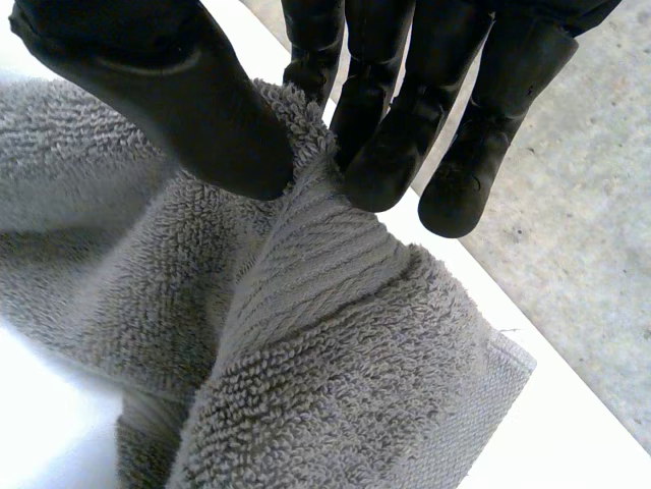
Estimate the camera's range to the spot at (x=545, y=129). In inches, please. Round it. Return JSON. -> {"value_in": 22}
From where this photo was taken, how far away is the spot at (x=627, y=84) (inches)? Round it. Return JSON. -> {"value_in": 19}
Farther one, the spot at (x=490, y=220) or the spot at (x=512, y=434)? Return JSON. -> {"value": "spot at (x=490, y=220)"}
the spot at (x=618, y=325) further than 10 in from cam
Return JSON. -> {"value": true}
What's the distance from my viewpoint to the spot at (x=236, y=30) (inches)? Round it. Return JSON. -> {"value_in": 28}
